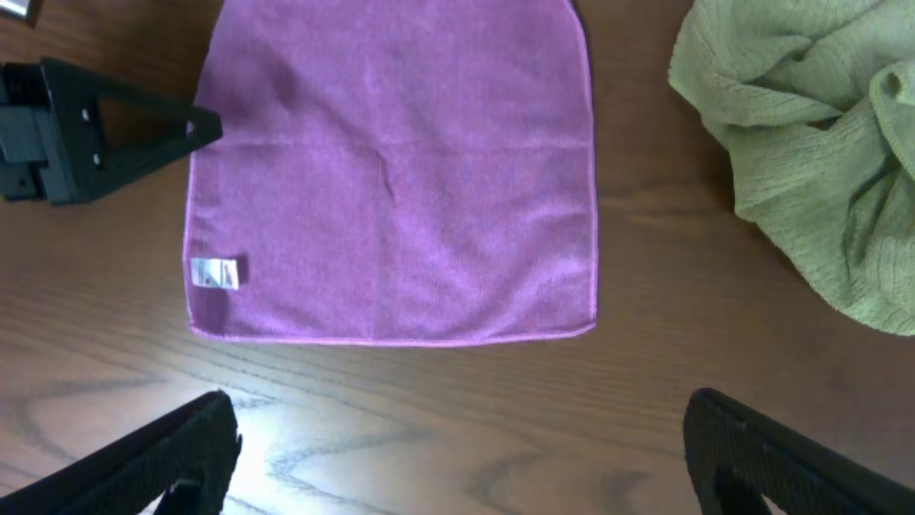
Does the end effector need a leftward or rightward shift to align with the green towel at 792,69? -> right
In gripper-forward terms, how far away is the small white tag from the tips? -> 0.225 meters
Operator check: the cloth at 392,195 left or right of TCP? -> left
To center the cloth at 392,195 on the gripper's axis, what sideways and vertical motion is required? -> 0.046 meters left, then 0.030 meters down
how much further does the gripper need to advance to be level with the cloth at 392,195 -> 0.255 meters
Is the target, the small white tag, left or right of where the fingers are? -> left
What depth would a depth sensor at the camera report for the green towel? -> 0.326 meters
